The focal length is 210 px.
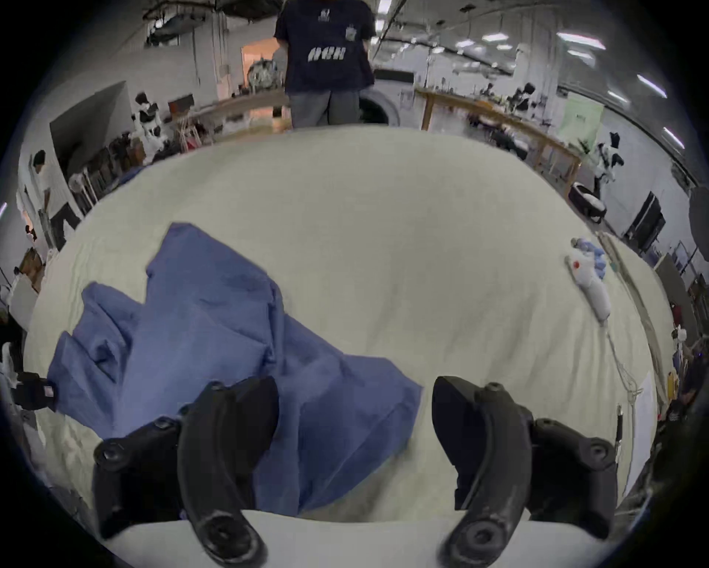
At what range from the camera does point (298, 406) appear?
13.0 cm

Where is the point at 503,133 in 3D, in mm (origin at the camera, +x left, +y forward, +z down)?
(-2583, 2382, -2607)

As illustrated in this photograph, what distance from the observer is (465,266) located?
0.709ft

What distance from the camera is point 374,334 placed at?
6.73 inches

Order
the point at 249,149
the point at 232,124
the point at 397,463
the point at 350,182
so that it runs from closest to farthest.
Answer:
the point at 397,463, the point at 350,182, the point at 249,149, the point at 232,124

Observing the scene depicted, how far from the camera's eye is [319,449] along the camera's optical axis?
0.114m

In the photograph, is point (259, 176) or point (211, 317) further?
point (259, 176)

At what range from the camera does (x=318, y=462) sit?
0.106m

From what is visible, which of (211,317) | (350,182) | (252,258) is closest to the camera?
(211,317)

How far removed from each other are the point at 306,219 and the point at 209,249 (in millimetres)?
127

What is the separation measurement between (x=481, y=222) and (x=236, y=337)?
0.340 metres

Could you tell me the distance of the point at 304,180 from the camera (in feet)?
1.031

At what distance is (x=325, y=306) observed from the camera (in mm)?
185

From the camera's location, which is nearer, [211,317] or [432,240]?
[211,317]

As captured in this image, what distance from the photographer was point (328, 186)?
0.302 m

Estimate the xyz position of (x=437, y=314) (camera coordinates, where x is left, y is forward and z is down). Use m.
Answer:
(-0.076, 0.182, 0.027)

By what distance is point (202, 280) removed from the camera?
189 millimetres

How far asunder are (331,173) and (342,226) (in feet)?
0.495

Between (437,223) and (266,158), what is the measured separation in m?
0.382

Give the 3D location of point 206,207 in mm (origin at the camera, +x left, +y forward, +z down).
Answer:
(244, 276, -126)

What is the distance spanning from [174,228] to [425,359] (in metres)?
0.373

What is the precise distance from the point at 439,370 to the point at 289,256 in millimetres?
182

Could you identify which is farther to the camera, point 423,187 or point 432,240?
point 423,187
